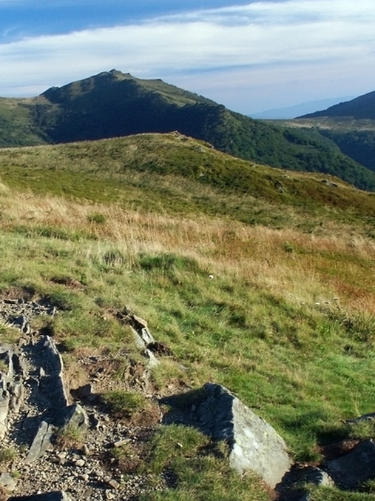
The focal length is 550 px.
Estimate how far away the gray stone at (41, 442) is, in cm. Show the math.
Edges: (45, 421), (28, 463)
Physical size ≈ 42.2 cm
Size in pixels = √((45 - 28)² + (463 - 421)²) = 45 px
Distance from the camera = focal length · physical size / size in pixels = 550 · 42.2 / 45 = 515.8 cm
